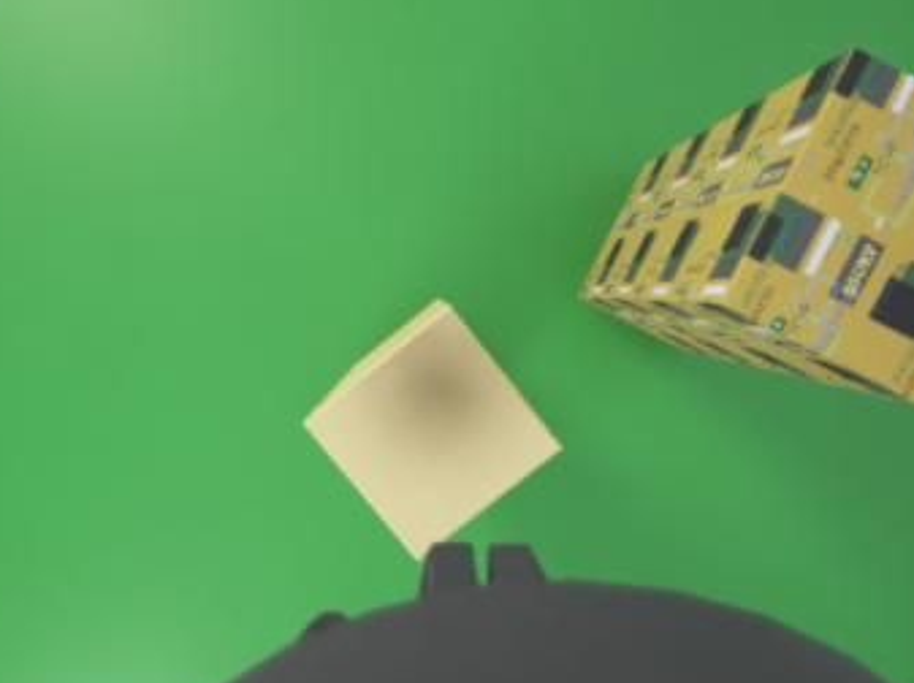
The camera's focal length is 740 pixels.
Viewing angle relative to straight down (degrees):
5
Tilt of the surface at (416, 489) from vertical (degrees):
90
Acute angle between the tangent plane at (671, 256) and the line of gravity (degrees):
0
